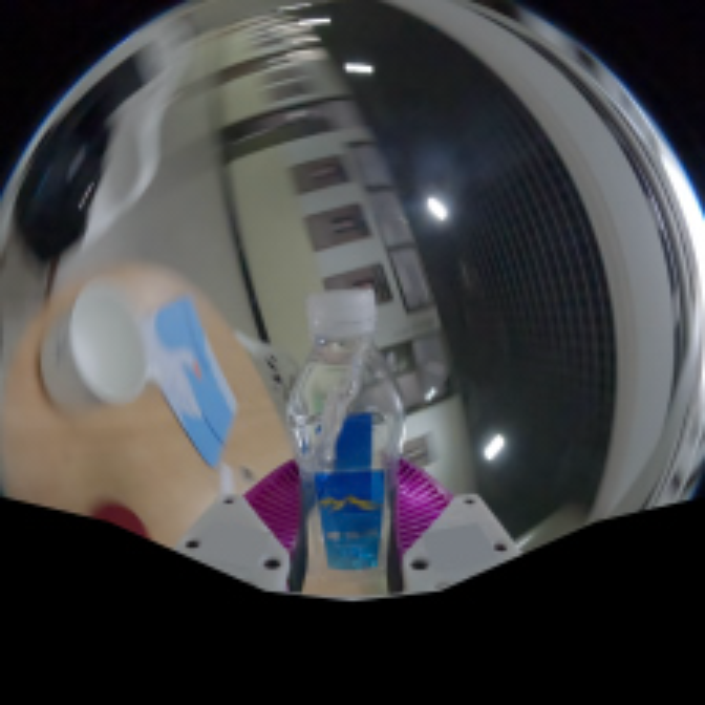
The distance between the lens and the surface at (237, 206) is 332.1 cm.
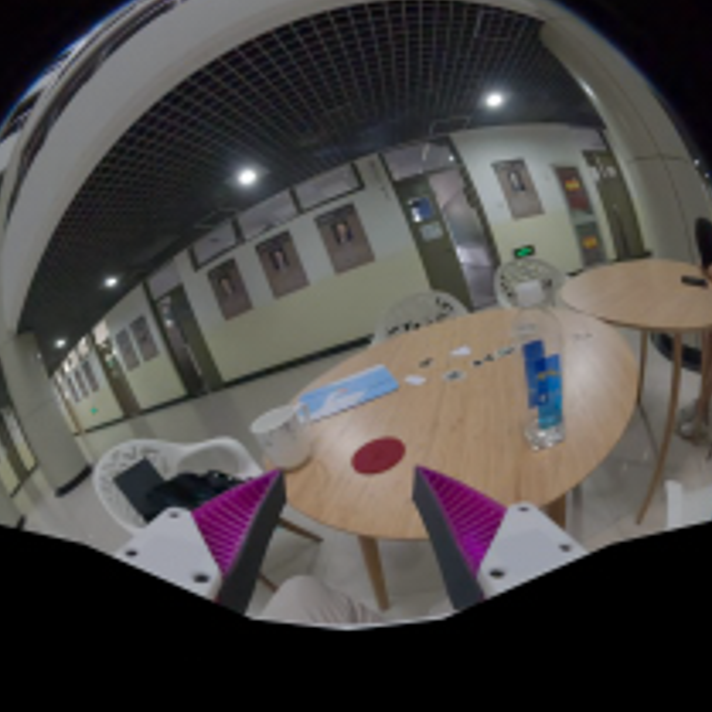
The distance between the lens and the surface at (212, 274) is 395.1 cm.
